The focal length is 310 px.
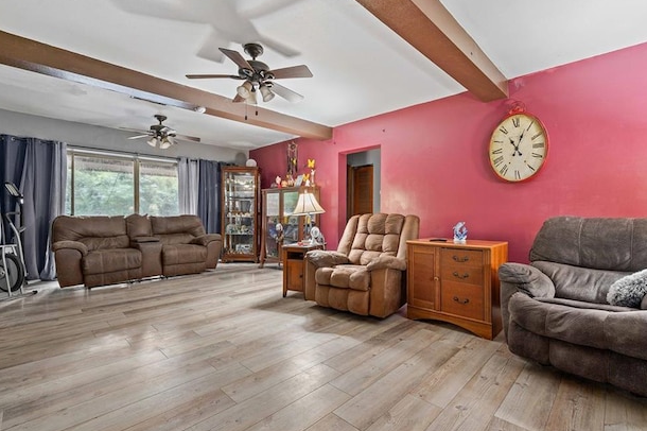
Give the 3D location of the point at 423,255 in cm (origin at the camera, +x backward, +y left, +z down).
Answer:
(-296, -97, 38)

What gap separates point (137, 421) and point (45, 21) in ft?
9.57

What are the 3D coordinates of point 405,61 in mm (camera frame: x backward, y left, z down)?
(-2957, -786, -1468)

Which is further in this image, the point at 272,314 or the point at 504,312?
the point at 272,314

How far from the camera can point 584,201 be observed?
9.21ft

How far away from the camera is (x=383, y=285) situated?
2.92m

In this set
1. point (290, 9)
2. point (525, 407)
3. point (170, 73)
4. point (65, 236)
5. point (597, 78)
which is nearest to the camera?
point (525, 407)

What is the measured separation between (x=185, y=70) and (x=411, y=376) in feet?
11.3

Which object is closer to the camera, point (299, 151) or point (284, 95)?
point (284, 95)

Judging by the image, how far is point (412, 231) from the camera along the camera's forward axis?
339cm

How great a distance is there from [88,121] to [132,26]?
354 cm

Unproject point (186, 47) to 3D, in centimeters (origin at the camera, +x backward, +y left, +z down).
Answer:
(-277, 120, -148)

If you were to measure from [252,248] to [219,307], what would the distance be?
310 cm

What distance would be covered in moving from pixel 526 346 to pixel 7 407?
306 centimetres

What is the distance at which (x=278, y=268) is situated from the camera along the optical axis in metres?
5.87

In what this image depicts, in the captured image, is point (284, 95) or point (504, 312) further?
point (284, 95)

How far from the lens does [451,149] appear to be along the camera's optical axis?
12.2 feet

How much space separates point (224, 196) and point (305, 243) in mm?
3363

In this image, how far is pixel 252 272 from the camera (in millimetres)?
5486

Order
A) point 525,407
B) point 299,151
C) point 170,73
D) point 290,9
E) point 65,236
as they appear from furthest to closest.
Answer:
point 299,151 → point 65,236 → point 170,73 → point 290,9 → point 525,407

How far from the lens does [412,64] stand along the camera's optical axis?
3014 mm

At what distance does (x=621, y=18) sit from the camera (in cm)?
225

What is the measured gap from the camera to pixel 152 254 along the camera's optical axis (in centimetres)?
485
